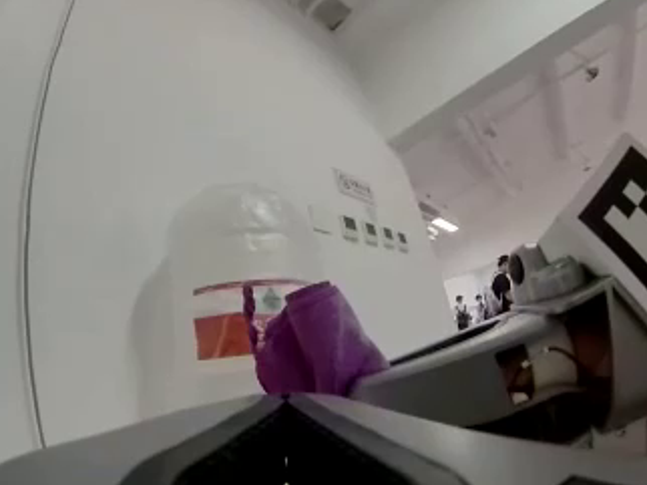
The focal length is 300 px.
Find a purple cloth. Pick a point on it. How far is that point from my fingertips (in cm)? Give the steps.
Where the fingertips would meet: at (303, 379), depth ≈ 11.0 cm
Purple cloth: at (314, 349), depth ≈ 14.8 cm
Ahead = object depth − fingertip depth = 14.8 − 11.0 = 3.8 cm
Right of the fingertips ≈ 0.8 cm
Down from the fingertips ≈ 0.2 cm
Total distance = √(ahead² + right² + down²) = √(3.8² + 0.8² + 0.2²) = 3.9 cm
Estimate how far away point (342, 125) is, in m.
1.43
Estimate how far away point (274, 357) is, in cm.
15.9
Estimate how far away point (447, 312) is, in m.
1.41
